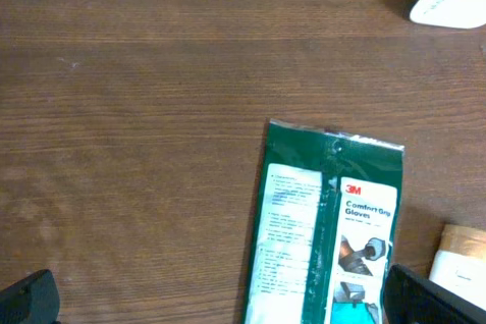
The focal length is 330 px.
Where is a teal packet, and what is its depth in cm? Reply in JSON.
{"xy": [329, 190], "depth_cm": 31.3}
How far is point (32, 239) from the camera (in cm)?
29.8
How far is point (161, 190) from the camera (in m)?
0.314
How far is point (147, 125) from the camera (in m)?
0.322
